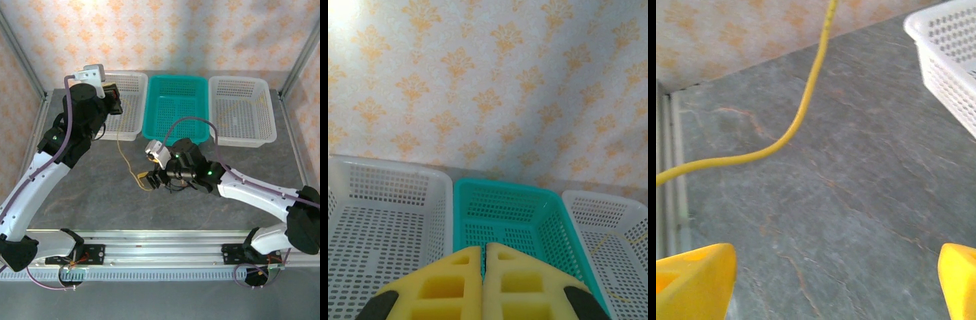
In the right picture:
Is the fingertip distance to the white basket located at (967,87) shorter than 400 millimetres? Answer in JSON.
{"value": true}

